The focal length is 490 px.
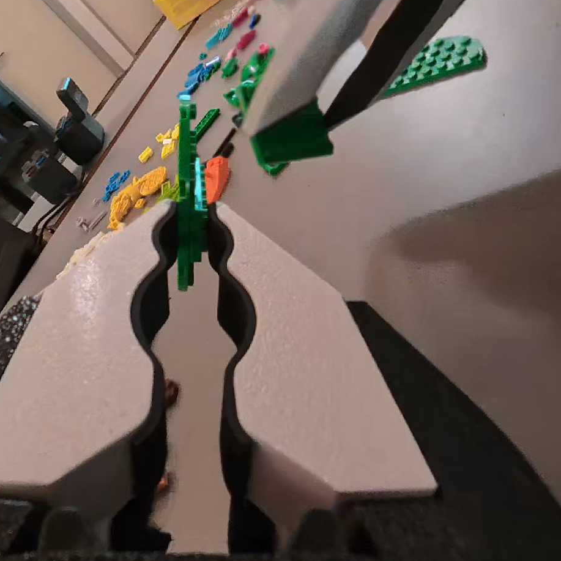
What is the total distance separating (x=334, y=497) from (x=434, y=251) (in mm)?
160

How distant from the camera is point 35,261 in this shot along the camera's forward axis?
1.737 feet

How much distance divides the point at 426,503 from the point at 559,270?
5.27 inches

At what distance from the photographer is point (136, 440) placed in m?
0.068

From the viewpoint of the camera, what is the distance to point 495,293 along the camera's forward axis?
0.187 m

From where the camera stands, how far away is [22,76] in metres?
3.827

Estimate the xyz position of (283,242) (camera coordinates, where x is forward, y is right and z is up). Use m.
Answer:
(0.272, -0.002, 0.021)

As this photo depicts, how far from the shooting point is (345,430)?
0.075 metres

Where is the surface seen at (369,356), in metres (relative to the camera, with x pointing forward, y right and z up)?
(0.088, 0.014, -0.013)

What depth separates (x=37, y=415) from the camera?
2.67 inches

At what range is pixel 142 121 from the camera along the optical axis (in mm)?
584

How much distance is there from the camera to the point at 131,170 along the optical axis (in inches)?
19.57

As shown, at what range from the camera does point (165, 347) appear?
278mm

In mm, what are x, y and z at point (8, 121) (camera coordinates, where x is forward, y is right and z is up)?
(3817, -2354, 1372)
